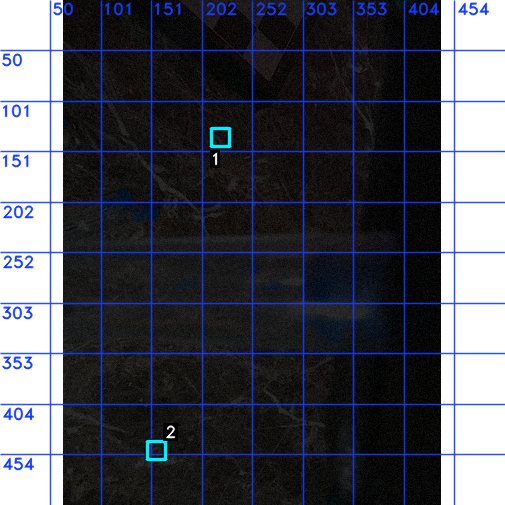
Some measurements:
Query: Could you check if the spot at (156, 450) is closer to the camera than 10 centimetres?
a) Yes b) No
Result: b
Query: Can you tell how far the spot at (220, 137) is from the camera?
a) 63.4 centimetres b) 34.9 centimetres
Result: b
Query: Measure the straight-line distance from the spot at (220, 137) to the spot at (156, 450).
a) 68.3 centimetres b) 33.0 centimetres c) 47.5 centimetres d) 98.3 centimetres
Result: b
